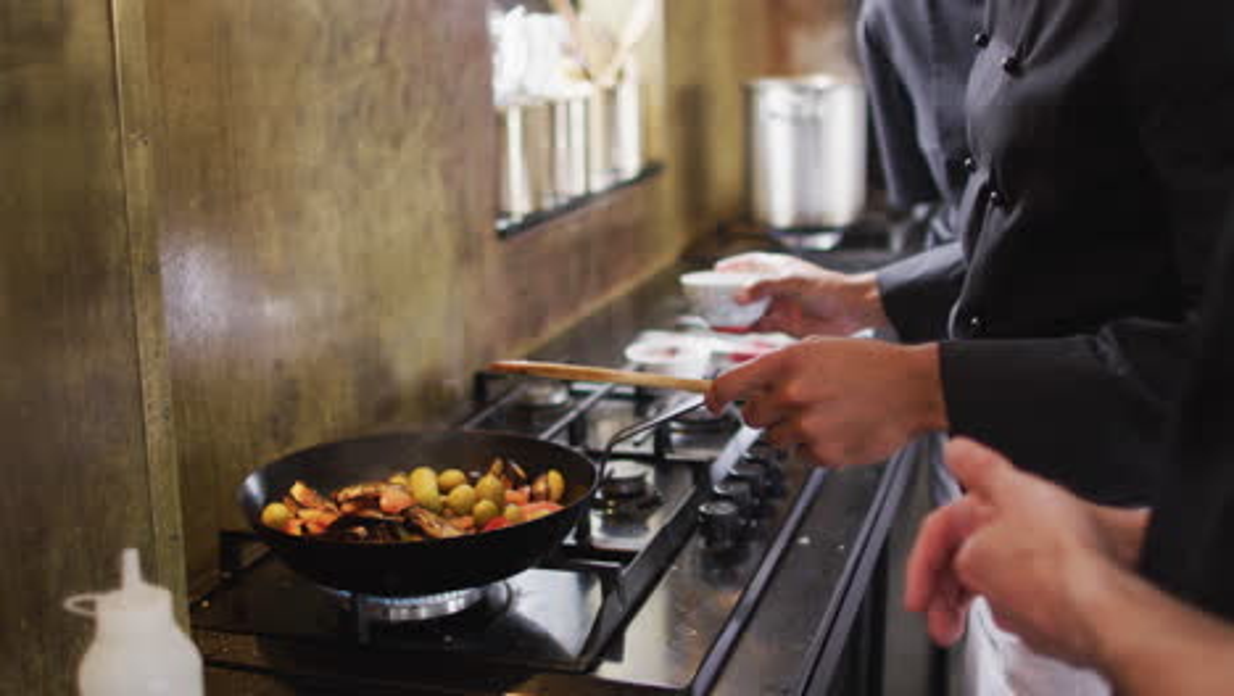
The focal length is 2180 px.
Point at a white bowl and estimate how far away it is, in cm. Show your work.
Position in the image: (723, 299)
Opposite edges: (681, 280), (760, 315)
Span in the image = sqrt((760 - 681)**2 + (315 - 280)**2) = 86 px
Physical span ~ 8.7 cm
Distance from the camera = focal length * physical span / span in the image = 2180 * 8.7 / 86 = 220.5 cm
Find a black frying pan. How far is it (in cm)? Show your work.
Position in the image: (417, 554)
Opposite edges: (249, 520), (589, 499)
Span in the image = sqrt((589 - 249)**2 + (520 - 499)**2) = 341 px
Physical span ~ 25.8 cm
Distance from the camera = focal length * physical span / span in the image = 2180 * 25.8 / 341 = 164.9 cm
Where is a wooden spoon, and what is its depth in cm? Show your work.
Position in the image: (602, 375)
Opposite edges: (491, 365), (710, 386)
Span in the image = sqrt((710 - 491)**2 + (386 - 365)**2) = 220 px
Physical span ~ 20.3 cm
Distance from the camera = focal length * physical span / span in the image = 2180 * 20.3 / 220 = 201.2 cm
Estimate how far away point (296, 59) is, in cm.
195.0
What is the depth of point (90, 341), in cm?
146.9
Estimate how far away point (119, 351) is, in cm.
149.1
